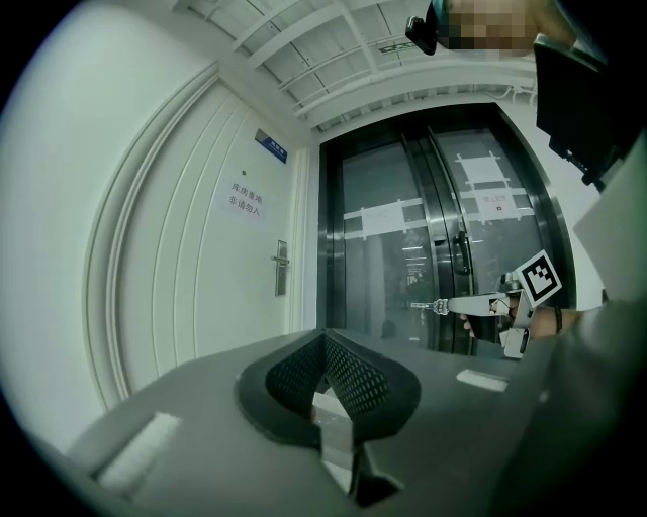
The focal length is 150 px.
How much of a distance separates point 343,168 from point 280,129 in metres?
0.71

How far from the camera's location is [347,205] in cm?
130.9

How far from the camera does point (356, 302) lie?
111.4cm

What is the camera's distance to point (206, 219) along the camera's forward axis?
545mm

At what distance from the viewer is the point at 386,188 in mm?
1144

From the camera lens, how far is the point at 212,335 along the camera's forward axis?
1.676 feet

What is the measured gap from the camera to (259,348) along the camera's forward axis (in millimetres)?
75

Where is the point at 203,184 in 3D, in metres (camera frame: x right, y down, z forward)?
(-0.521, -0.311, 0.527)

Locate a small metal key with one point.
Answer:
(434,306)

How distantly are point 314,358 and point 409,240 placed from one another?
3.611ft

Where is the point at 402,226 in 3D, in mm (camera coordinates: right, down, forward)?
(581, -210, 1029)

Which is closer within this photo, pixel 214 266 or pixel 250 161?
pixel 214 266

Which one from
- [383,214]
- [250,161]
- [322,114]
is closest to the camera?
[250,161]

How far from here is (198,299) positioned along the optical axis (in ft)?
1.61

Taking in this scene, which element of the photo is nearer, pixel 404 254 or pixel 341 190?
pixel 404 254

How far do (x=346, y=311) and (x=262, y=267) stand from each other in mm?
721

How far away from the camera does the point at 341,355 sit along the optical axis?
0.269 feet

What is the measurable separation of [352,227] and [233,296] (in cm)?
99.6
